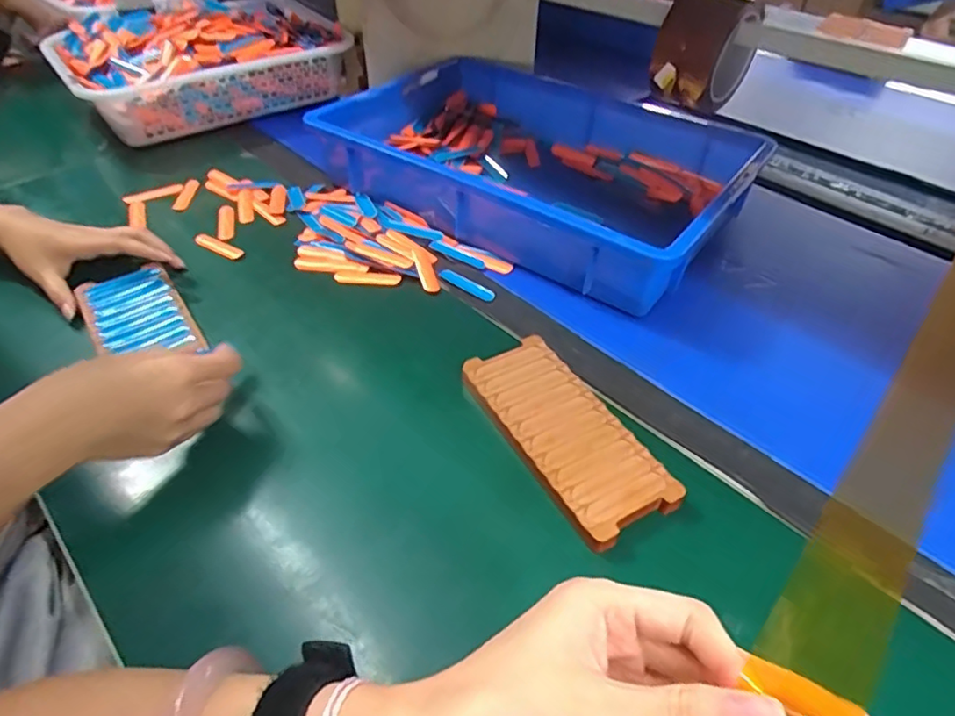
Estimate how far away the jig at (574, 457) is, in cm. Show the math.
Edge pixels: (470, 358), (614, 544)
Actual span ≈ 17.2 cm
Apparent span = √((614 − 470)² + (544 − 358)²) = 235 px
Focal length ≈ 590 px
Depth = focal length × actual span ÷ apparent span = 590 × 17.2 ÷ 235 = 43.2 cm
